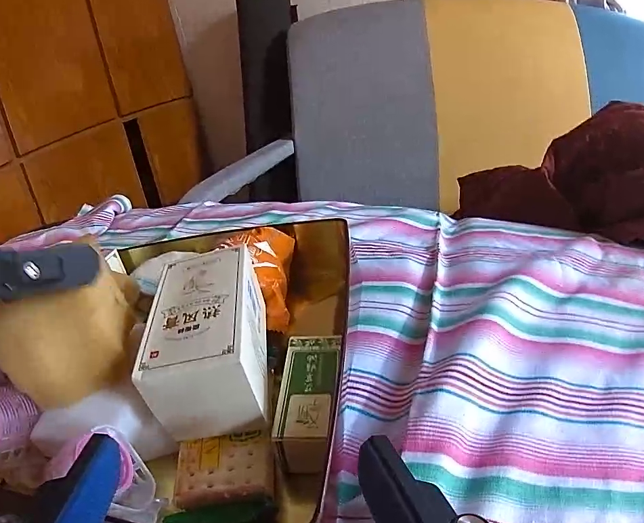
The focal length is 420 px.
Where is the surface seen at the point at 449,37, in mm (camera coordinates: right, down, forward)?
(321, -531, 855)

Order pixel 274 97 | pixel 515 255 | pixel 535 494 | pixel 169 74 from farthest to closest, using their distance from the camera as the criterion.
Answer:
pixel 169 74 > pixel 274 97 > pixel 515 255 > pixel 535 494

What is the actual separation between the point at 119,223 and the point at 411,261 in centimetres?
46.6

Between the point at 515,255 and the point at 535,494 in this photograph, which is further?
the point at 515,255

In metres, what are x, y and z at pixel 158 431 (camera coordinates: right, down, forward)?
(-0.081, 0.085, 0.185)

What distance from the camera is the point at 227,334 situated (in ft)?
0.576

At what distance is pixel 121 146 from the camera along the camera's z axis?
3.705ft

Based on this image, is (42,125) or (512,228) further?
(42,125)

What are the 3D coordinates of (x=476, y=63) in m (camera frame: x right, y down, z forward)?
(0.372, -0.461, 0.842)

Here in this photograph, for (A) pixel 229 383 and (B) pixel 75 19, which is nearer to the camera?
(A) pixel 229 383

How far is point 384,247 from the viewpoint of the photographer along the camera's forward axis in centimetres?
40.1

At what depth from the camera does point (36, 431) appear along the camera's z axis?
6.75 inches

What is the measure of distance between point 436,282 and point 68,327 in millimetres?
274

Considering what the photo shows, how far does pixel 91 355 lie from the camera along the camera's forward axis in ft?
0.603

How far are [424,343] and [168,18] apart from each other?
1493 mm

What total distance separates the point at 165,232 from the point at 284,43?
2.739ft

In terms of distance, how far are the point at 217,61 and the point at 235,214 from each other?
106.1 cm

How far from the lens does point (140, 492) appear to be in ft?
0.450

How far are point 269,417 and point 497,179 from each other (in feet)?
1.682

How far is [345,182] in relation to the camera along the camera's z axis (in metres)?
1.057

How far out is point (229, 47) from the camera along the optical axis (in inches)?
51.49

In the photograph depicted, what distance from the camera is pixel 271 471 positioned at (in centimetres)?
16.8

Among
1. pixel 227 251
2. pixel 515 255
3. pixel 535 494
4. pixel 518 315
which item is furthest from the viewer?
pixel 515 255
